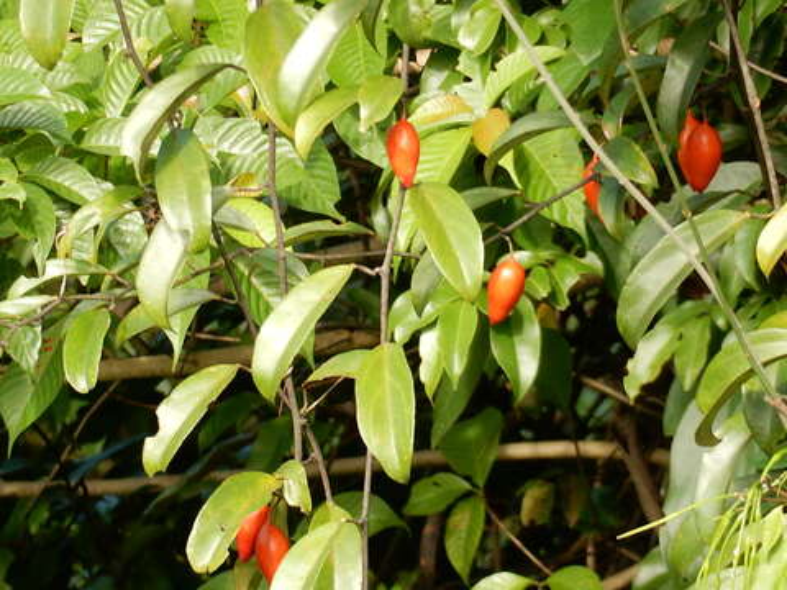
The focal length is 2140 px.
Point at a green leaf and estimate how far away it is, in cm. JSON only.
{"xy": [387, 408], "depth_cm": 98.9}
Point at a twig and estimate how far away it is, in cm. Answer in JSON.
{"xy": [538, 208], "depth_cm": 118.6}
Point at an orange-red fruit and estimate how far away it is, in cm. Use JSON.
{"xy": [404, 151], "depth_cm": 102.3}
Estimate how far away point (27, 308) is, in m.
1.228
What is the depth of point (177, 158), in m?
0.994
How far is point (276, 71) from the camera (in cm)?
96.7
